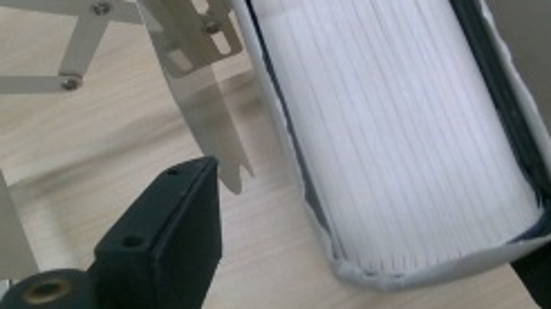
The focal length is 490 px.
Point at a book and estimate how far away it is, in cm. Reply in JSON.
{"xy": [433, 198], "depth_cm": 7.8}
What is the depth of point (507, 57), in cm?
8.1
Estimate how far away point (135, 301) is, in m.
0.069
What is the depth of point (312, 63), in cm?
8.5
